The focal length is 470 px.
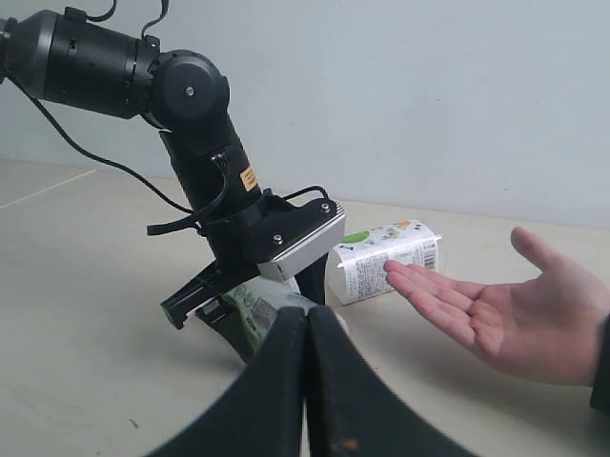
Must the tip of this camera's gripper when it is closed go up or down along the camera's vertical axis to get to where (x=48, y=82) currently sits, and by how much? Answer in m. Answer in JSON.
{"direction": "up", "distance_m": 0.114}

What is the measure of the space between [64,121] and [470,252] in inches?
35.90

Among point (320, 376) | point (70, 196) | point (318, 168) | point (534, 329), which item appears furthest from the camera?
point (70, 196)

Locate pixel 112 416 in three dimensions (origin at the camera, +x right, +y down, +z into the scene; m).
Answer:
(-0.162, 0.177, 0.405)

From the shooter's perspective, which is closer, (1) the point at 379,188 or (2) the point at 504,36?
(2) the point at 504,36

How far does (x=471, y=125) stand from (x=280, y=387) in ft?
2.06

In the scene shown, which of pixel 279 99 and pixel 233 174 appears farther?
pixel 279 99

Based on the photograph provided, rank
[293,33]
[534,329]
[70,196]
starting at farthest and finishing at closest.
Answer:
[70,196] > [293,33] > [534,329]

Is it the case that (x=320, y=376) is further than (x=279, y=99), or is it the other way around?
(x=279, y=99)

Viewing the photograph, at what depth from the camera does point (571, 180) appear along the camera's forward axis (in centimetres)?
61.3

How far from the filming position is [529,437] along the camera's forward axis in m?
0.35

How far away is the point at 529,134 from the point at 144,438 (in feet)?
1.83

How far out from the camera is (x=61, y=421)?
404 millimetres

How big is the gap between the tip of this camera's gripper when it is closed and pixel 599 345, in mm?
244

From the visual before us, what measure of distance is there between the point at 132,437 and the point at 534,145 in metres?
0.56

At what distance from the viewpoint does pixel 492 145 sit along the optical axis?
0.64 metres

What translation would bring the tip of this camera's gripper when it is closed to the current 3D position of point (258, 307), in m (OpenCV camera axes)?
(-0.043, 0.057, 0.315)

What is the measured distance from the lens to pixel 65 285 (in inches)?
24.24

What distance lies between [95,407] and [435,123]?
0.54 metres

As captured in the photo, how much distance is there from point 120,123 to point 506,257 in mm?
777

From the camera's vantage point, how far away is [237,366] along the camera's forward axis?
44.6 centimetres

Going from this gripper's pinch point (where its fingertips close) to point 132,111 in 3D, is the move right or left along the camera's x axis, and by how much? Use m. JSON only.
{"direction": "left", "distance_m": 0.119}

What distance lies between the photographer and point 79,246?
720mm

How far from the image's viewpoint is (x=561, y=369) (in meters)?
0.30

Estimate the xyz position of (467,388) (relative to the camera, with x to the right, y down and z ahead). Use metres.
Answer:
(0.137, 0.149, 0.395)

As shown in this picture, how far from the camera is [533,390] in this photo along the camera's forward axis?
38.7 centimetres

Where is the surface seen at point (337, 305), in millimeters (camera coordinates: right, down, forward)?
(38, 105, 516)
